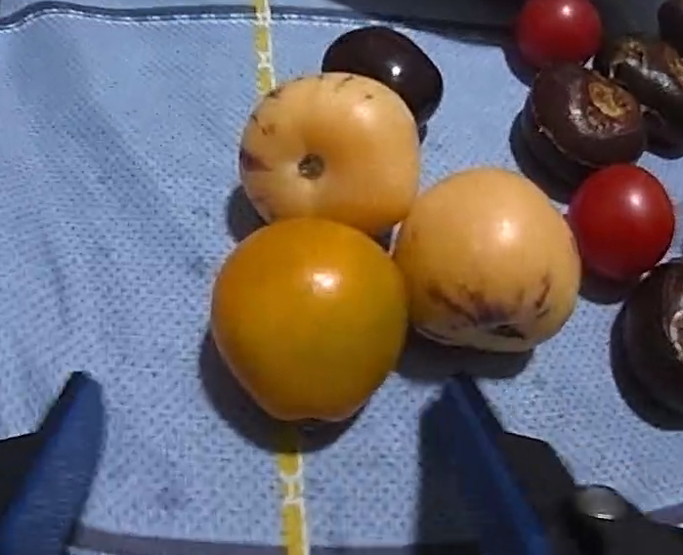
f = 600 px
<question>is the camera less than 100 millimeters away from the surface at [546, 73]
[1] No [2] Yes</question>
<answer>[1] No</answer>
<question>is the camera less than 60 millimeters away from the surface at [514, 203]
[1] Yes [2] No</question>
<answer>[2] No</answer>
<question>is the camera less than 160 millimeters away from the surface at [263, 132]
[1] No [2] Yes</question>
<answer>[2] Yes</answer>
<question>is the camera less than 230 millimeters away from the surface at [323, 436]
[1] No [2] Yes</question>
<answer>[2] Yes</answer>
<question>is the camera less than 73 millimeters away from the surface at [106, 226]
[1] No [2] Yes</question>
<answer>[1] No</answer>
